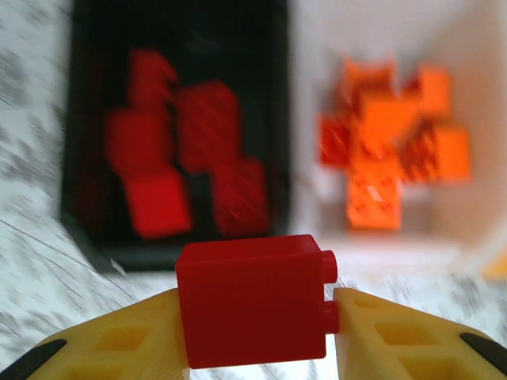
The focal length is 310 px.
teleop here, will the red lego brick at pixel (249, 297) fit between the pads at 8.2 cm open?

yes

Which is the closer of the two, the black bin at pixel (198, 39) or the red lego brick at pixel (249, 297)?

In the depth comparison of the black bin at pixel (198, 39) and the red lego brick at pixel (249, 297), the closer one is the red lego brick.

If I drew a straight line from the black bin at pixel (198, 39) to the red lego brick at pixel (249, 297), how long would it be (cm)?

The 3D distance between the black bin at pixel (198, 39) and the red lego brick at pixel (249, 297) comes to 20.7 cm.

